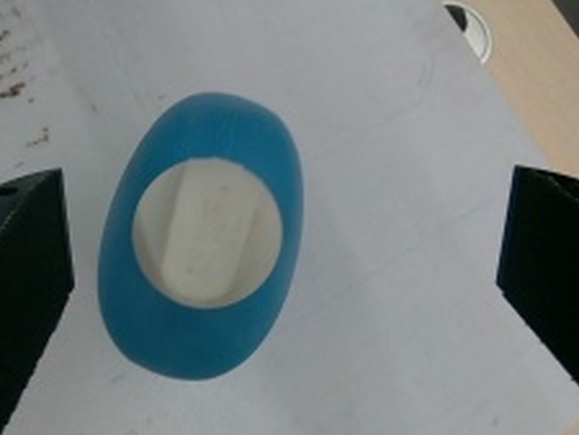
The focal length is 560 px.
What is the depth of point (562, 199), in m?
0.090
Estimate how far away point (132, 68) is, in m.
0.332
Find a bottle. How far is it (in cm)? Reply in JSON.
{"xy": [202, 235], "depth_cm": 11.7}
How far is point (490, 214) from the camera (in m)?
0.331
